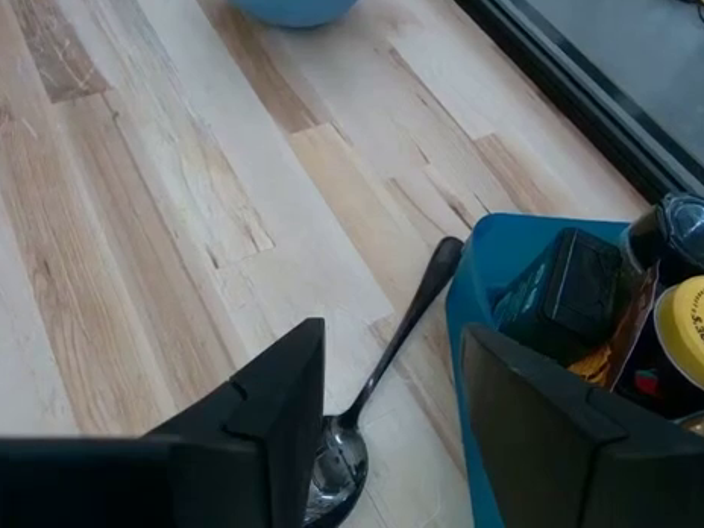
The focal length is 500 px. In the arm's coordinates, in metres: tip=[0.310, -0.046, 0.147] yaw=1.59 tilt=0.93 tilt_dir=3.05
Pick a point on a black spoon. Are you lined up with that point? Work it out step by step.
Black spoon: pixel (340, 468)
Going straight down, the gripper lands at: (326, 458)
Error right in the image ≈ 0.007 m
Error up in the image ≈ -0.004 m
Image right, in the arm's axes = (cos(yaw), sin(yaw)) = (cos(1.59), sin(1.59)) = (-0.019, 1.000)
Image up, in the arm's axes = (-sin(yaw), cos(yaw)) = (-1.000, -0.019)
Move = error right · image right + error up · image up = 0.007 · (-0.019, 1.000) + (-0.004) · (-1.000, -0.019) = (0.004, 0.007) m
Goal = tip + move = (0.310, -0.046) + (0.004, 0.007) = (0.314, -0.039) m
Length of the move = √(0.004² + 0.007²) = 0.008 m
Lined up (within 0.02 m)? 0.008 < 0.02, so yes
